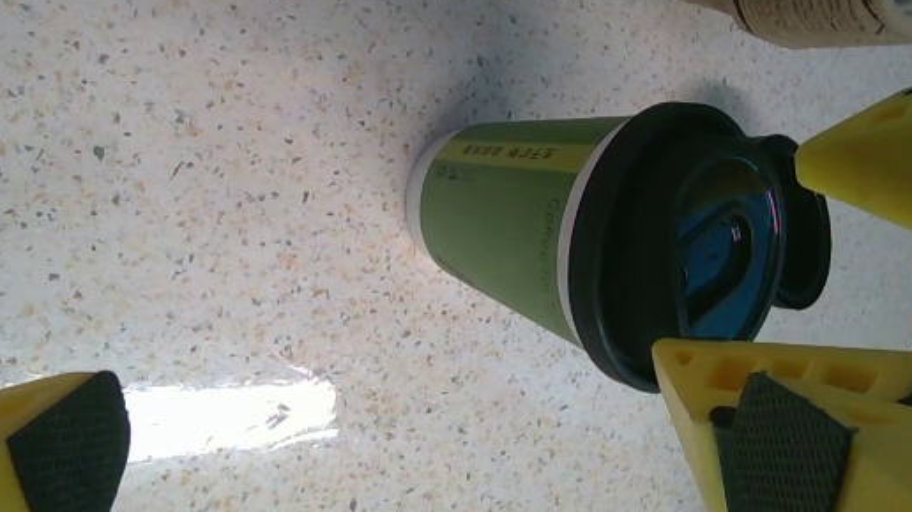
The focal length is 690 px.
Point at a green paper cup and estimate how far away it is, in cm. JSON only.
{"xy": [626, 233], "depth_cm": 18.8}
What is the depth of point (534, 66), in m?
0.315
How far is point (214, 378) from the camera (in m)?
0.241
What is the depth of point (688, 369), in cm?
15.1
